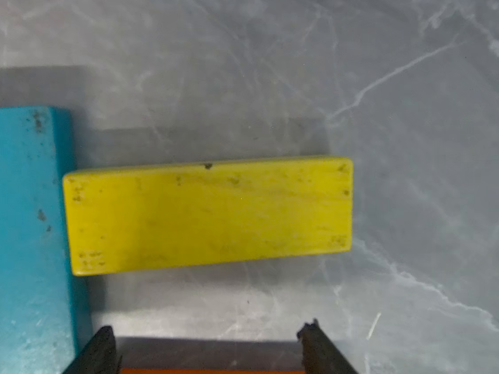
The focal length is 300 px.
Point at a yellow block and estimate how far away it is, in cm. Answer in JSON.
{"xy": [200, 213], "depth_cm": 9.3}
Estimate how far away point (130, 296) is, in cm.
10.9
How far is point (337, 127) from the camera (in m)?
0.109
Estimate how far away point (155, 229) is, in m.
0.092
